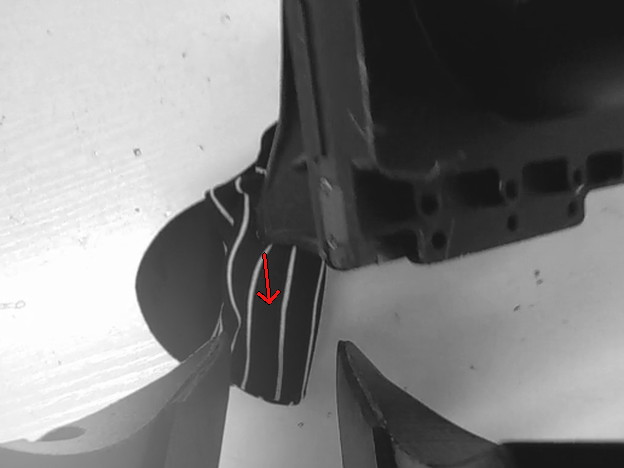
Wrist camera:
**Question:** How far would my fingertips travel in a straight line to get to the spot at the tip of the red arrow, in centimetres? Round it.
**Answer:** 3 cm.

